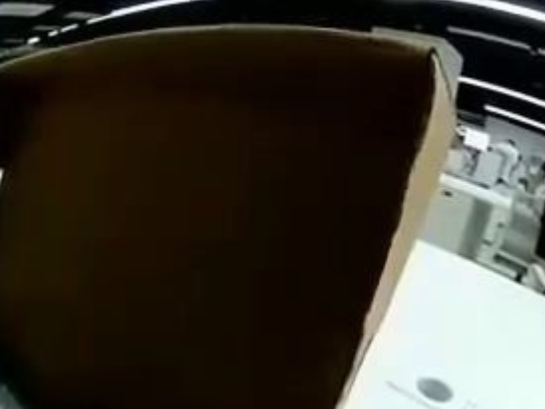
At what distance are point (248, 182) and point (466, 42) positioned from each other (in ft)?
19.891

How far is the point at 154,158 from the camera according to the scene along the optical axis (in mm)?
163

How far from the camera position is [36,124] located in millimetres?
236

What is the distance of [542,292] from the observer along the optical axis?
65.91 inches

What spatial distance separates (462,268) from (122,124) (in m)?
0.811

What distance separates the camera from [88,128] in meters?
0.195

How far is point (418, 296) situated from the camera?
24.13 inches

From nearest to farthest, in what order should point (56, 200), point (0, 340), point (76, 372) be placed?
1. point (76, 372)
2. point (56, 200)
3. point (0, 340)

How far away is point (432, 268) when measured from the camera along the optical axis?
77.5 cm

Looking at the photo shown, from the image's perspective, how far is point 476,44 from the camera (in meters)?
5.037

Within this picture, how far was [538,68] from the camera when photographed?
15.826 ft

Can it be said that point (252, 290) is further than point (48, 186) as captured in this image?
No

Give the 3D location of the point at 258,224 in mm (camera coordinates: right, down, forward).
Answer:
(-4, 6, 133)

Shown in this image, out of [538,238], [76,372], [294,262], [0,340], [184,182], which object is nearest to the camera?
[294,262]

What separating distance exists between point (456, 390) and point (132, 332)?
1.179 ft

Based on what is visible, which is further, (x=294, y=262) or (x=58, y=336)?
(x=58, y=336)

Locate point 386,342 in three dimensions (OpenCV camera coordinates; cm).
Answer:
(13.2, 15.4, 45.5)

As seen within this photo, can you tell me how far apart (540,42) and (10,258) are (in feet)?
18.255

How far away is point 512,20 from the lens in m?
3.968

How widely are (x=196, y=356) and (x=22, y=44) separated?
23.221ft

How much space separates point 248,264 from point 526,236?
9.829ft

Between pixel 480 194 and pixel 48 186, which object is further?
pixel 480 194

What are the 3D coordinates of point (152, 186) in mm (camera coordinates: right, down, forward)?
(-46, -9, 162)
